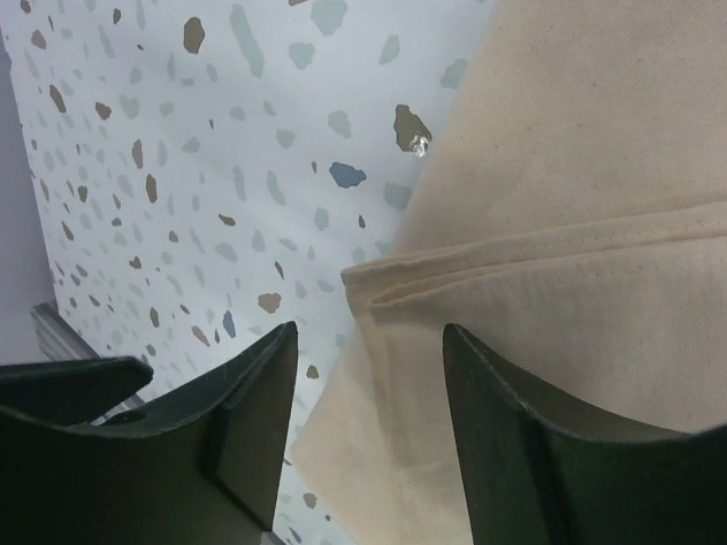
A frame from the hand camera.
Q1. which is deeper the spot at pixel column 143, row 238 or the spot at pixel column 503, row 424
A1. The spot at pixel column 143, row 238.

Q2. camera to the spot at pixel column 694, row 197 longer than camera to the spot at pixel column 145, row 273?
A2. Nope.

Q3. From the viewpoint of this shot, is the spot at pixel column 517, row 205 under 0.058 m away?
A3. Nope.

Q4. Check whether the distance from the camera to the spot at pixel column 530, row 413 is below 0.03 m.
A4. Nope.

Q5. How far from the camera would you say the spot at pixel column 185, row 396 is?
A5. 0.087 m.

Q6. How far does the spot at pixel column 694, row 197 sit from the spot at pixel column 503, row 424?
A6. 0.080 m.

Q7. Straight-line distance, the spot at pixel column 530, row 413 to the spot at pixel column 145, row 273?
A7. 0.339 m.

